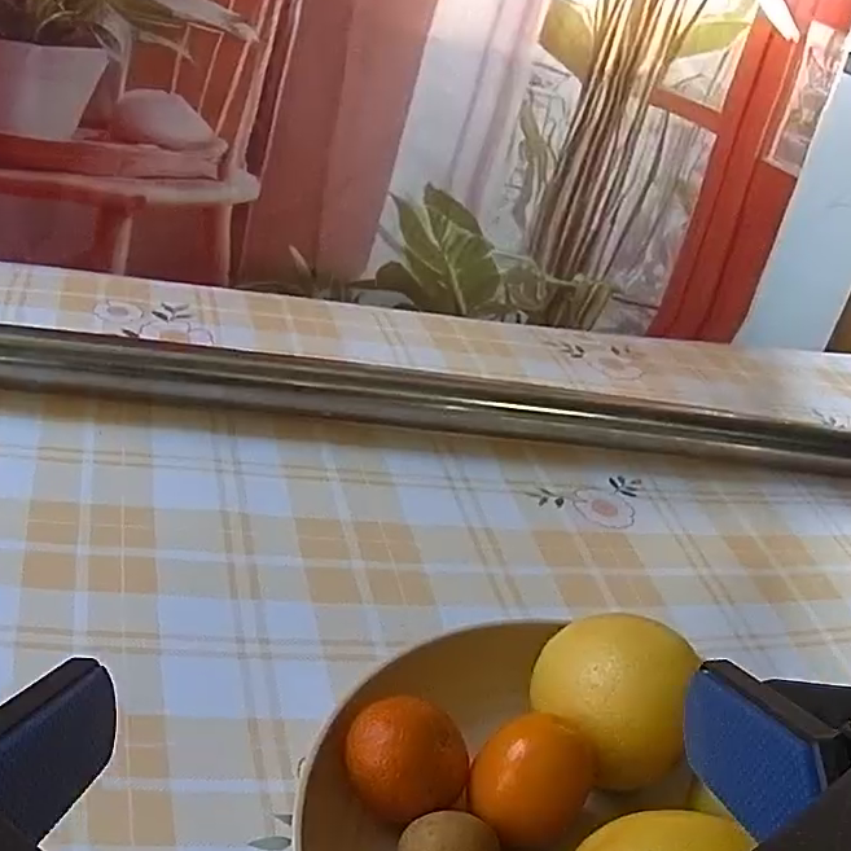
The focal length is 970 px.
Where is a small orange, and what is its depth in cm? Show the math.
Pixel: (531, 779)
Opposite edges: (492, 828), (572, 728)
Apparent size = sqrt((572 - 492)^2 + (828 - 728)^2) = 128 px
True size: about 3.6 cm
Depth = focal length * true size / apparent size = 970 * 3.6 / 128 = 27.3 cm
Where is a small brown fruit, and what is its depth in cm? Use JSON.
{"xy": [446, 843], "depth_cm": 24.4}
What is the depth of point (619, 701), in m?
0.278
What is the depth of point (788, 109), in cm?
82.3
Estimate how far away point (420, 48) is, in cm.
76.5
